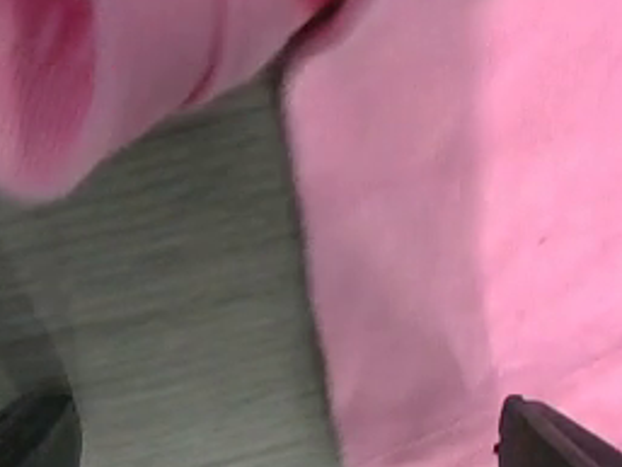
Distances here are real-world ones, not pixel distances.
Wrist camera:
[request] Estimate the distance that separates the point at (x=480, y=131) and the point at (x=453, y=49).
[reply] 1.4 cm
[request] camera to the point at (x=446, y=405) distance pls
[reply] 17.1 cm
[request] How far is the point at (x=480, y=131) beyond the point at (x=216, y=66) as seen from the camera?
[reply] 4.2 cm
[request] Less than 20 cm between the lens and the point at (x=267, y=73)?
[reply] Yes
